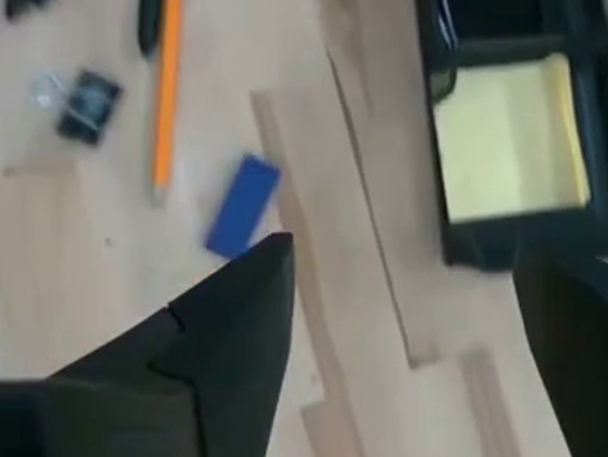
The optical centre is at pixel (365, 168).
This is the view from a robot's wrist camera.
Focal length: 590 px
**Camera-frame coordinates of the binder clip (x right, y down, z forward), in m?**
(-0.130, -0.029, 0.274)

